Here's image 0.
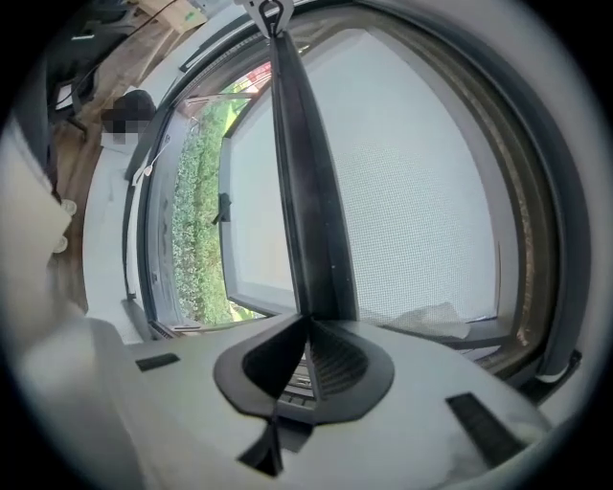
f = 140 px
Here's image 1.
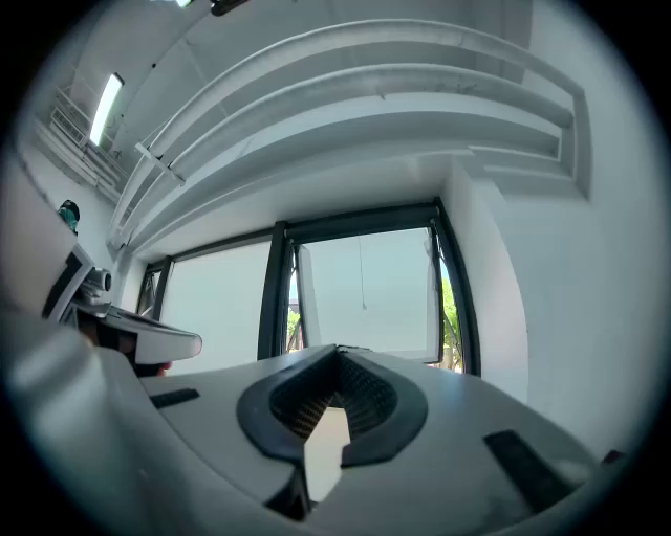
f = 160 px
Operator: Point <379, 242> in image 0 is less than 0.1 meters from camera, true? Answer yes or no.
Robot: No.
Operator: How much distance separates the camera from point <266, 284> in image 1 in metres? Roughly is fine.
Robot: About 0.81 meters.
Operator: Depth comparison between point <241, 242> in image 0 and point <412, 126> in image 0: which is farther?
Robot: Point <241, 242> in image 0.
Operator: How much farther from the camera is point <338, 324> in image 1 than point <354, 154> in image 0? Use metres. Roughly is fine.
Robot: 0.66 meters.
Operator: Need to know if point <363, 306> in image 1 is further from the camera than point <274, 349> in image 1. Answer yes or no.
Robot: Yes.
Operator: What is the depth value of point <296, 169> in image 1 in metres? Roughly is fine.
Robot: About 0.69 meters.
